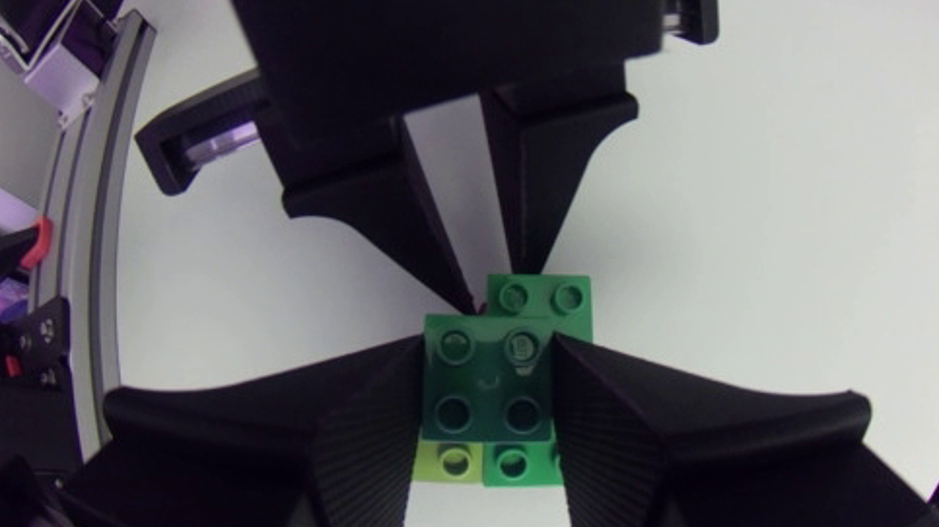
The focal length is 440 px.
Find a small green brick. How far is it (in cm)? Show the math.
Pixel: (553, 298)
Edges: (486, 305), (589, 309)
Size in pixels = √((589 - 486)² + (309 - 305)²) = 103 px
True size ≈ 3.0 cm
Distance = focal length · true size / size in pixels = 440 · 3.0 / 103 = 12.8 cm
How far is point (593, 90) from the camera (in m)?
0.10
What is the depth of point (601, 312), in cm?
16.7
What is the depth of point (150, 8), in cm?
32.8
